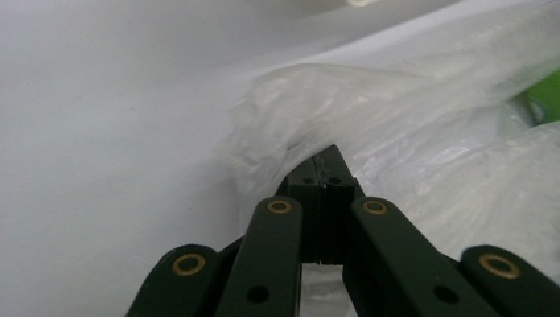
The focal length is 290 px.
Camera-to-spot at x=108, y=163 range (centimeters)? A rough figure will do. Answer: 10
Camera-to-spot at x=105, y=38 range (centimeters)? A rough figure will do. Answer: 11
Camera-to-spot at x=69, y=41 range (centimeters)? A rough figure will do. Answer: 11
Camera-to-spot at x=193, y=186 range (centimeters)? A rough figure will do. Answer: 10
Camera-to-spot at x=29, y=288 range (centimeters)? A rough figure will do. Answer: 8
